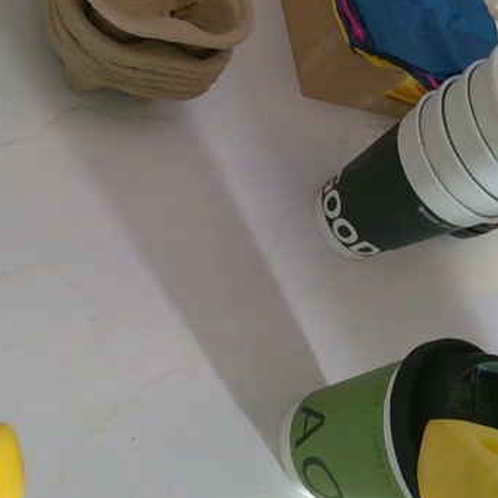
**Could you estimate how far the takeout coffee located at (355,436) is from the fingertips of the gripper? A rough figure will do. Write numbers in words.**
twenty centimetres

